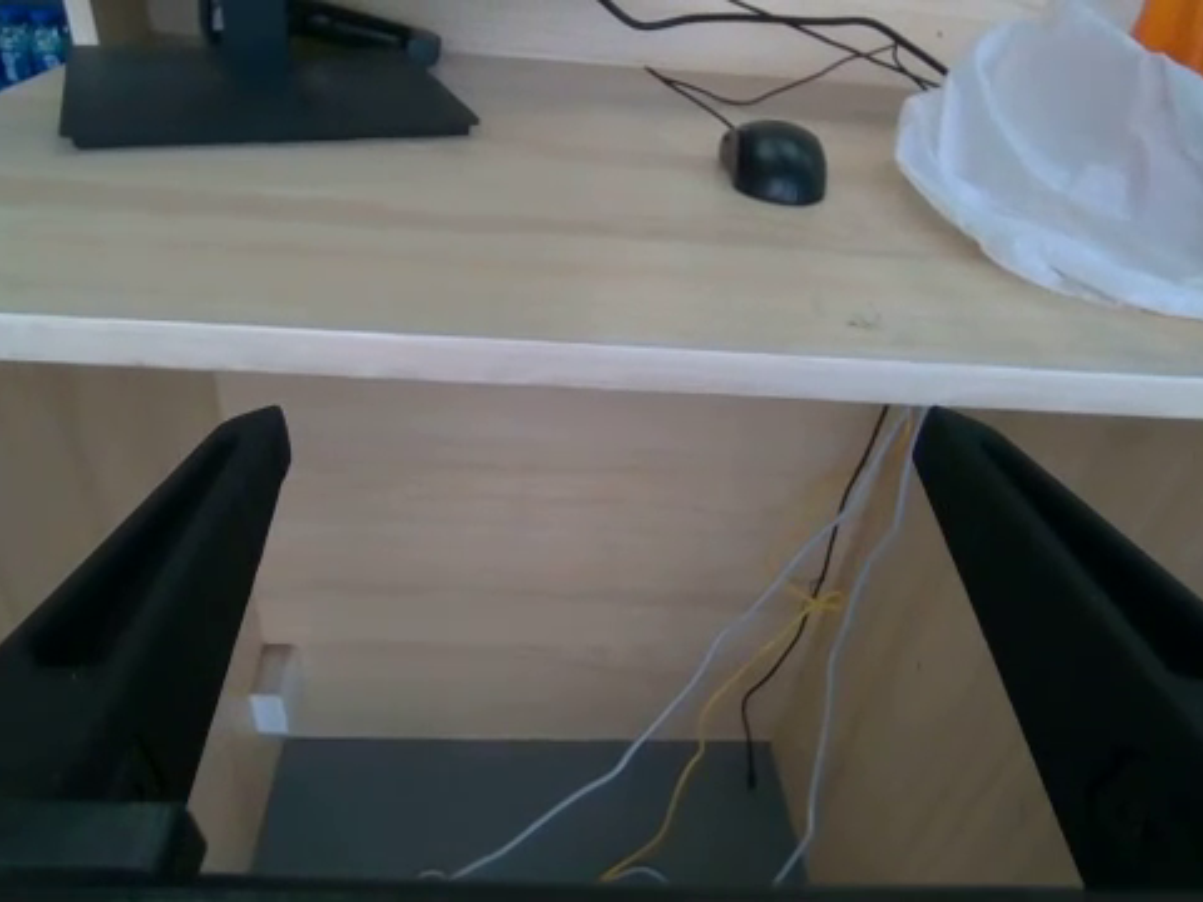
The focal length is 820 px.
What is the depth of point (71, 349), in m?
0.289
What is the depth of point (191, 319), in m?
0.287
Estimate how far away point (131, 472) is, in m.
0.639
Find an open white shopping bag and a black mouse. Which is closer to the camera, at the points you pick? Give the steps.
Open white shopping bag: pixel (1104, 164), depth: about 35.4 cm
Black mouse: pixel (775, 164), depth: about 43.8 cm
Depths: 35.4 < 43.8
Closer to the camera: open white shopping bag
